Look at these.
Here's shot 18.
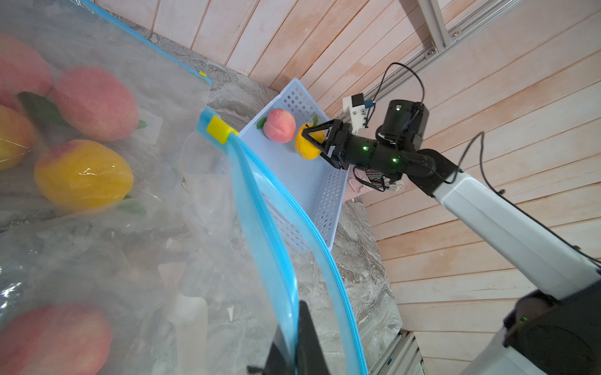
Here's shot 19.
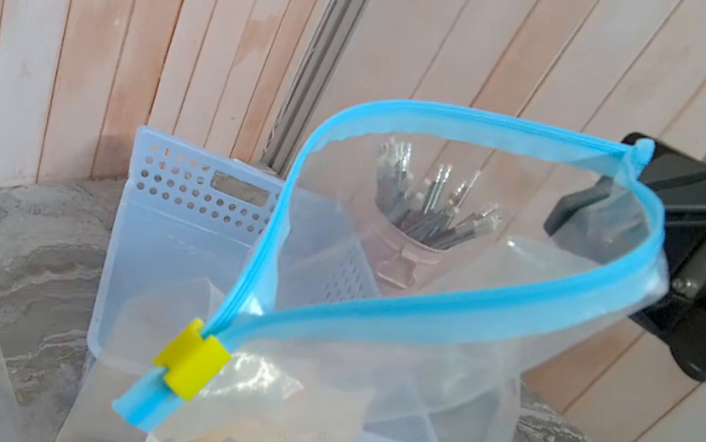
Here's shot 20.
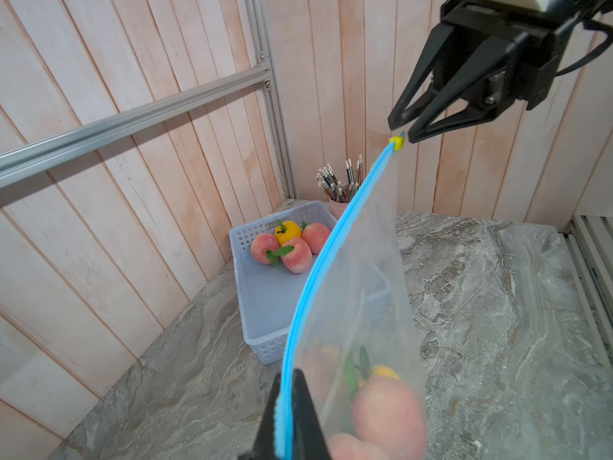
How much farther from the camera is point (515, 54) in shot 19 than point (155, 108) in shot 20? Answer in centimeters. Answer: 31.4 cm
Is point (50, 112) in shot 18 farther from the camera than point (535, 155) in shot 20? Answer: no
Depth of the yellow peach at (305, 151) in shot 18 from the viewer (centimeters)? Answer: 45.7 cm
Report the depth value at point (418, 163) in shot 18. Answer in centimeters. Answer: 33.8 cm
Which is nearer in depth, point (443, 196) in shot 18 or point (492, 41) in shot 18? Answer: point (443, 196) in shot 18
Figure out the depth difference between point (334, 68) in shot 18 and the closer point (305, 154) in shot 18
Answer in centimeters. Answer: 11.7 cm
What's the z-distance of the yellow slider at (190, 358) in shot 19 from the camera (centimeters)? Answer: 14.7 cm
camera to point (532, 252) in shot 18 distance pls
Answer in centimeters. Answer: 27.5 cm
